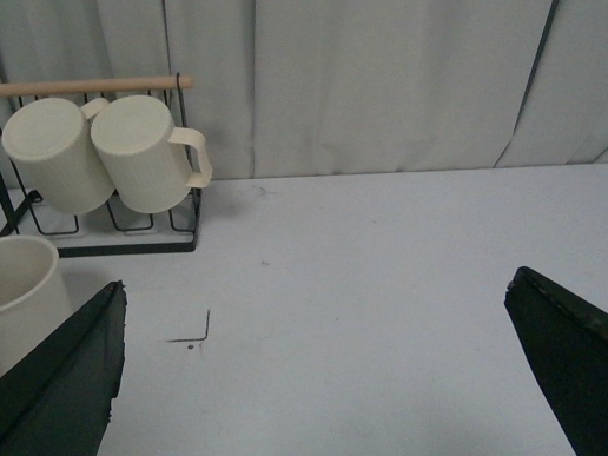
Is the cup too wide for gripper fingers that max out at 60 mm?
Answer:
yes
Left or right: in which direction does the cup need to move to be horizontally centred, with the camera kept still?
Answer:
right
